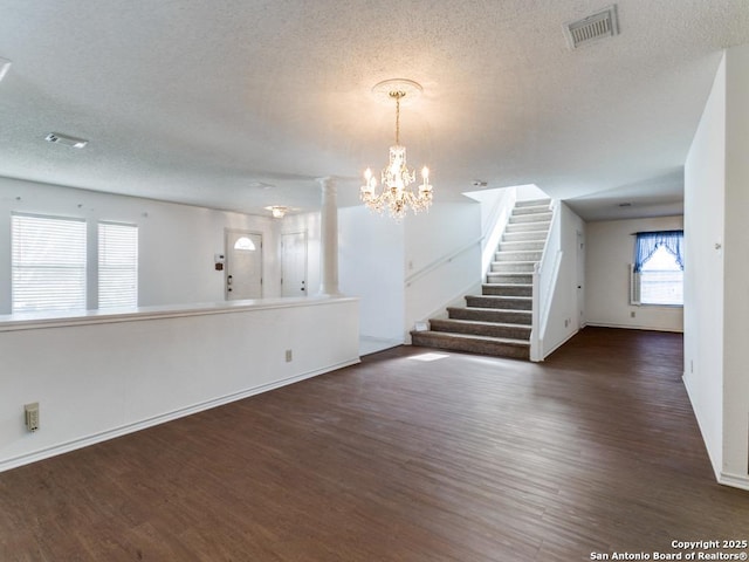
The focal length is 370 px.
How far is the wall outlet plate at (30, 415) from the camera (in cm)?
246.9
